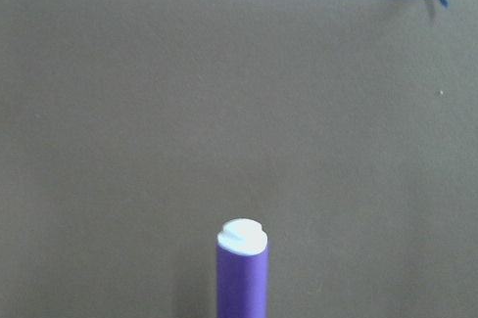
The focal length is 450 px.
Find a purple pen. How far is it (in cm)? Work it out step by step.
Position in the image: (243, 241)
Opposite edges: (217, 287), (266, 287)
Size in pixels = 266 - 217 = 49 px
Actual size ≈ 1.5 cm
Distance from the camera = focal length · actual size / size in pixels = 450 · 1.5 / 49 = 13.8 cm
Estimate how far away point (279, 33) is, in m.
0.202
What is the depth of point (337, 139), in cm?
20.4
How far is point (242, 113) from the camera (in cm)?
20.5
